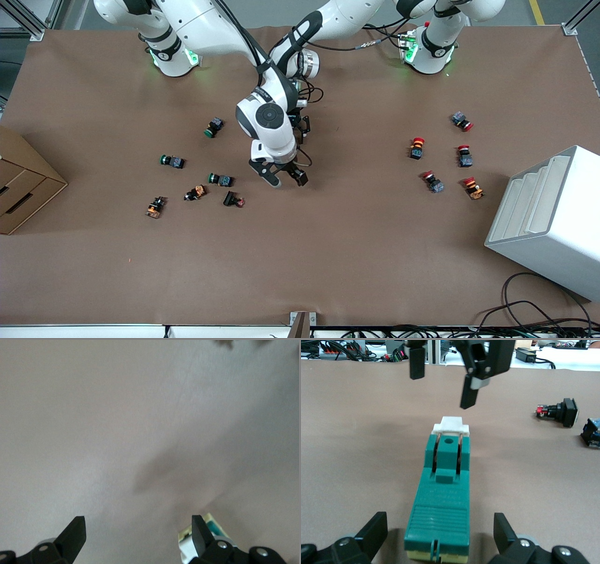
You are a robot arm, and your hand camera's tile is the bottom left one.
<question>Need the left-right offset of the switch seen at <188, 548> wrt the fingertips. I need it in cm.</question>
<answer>4.9 to the right</answer>
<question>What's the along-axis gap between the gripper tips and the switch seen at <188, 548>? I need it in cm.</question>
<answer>1.3</answer>
